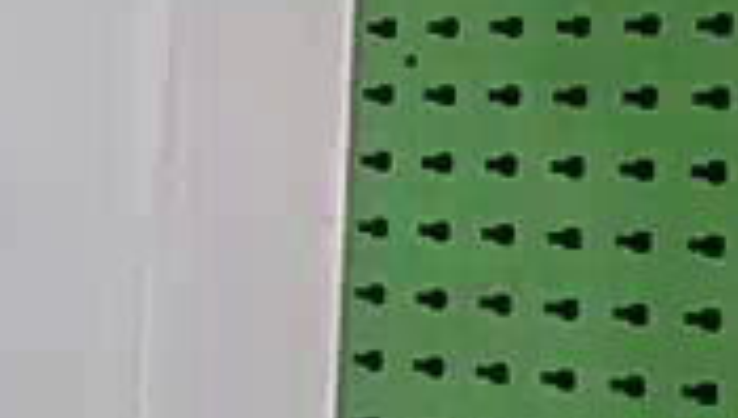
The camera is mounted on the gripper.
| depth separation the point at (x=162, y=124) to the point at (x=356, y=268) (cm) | 16.5 |
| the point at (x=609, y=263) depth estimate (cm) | 61.5 |
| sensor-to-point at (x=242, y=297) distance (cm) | 61.2 |
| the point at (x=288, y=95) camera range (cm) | 64.2 |
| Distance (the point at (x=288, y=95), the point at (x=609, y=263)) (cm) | 24.7 |
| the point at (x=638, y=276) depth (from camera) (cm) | 60.5 |
